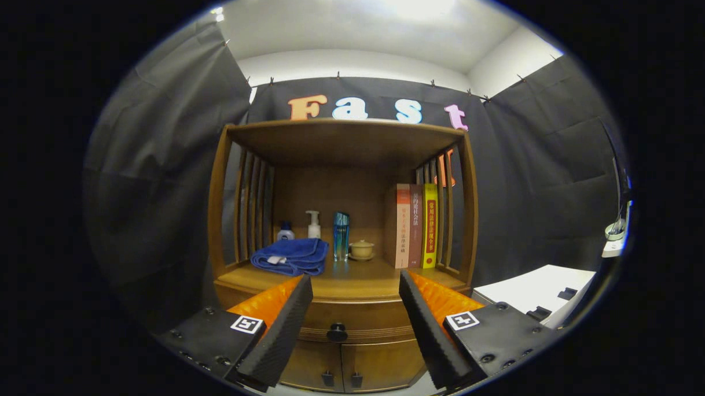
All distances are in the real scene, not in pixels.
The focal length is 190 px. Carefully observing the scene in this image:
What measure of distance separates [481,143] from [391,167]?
3.798 ft

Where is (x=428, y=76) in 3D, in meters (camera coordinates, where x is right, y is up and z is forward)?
(0.820, 1.545, 1.540)

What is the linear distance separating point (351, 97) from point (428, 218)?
4.037 feet

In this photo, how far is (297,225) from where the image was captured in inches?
27.29

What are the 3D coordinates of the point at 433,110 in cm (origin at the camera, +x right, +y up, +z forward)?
(65.3, 82.2, 129.0)

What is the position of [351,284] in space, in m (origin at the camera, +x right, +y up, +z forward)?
(-0.004, -0.229, 0.394)

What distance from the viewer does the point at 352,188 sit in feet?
2.370

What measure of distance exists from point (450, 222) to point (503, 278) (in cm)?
136.9

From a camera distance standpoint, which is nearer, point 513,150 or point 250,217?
point 250,217

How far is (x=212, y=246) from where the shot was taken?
1.055 feet

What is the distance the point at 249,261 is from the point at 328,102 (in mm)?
1293

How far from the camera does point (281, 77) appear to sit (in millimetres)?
1364

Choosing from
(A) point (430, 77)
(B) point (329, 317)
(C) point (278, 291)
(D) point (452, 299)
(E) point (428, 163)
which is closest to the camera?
(D) point (452, 299)

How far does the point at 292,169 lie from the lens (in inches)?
28.39

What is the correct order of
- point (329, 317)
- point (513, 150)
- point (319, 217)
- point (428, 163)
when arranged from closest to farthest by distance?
point (329, 317) → point (428, 163) → point (319, 217) → point (513, 150)

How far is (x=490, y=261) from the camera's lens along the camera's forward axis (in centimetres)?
109.3

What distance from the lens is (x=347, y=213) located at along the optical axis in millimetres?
708

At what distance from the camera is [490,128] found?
4.338 feet

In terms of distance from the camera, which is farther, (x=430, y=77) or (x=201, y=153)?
(x=430, y=77)

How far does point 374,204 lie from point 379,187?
0.082 m

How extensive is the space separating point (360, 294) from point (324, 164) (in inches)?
20.46

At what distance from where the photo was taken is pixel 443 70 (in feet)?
5.372

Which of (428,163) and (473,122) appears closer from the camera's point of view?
(428,163)
